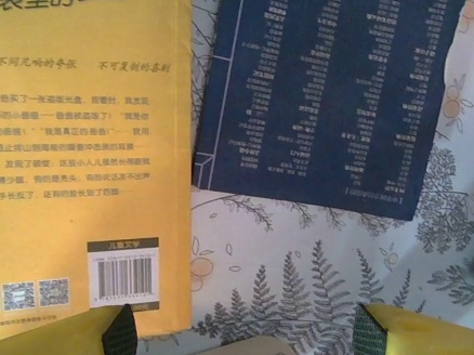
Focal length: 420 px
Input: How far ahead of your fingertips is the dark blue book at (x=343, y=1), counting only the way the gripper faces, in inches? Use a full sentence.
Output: The fingertips would draw level with the dark blue book at (x=343, y=1) after a forward move of 6.7 in.
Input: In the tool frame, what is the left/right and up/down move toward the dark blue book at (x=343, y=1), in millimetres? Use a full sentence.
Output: The alignment correction needed for the dark blue book at (x=343, y=1) in the gripper's frame is 54 mm to the right and 55 mm up.
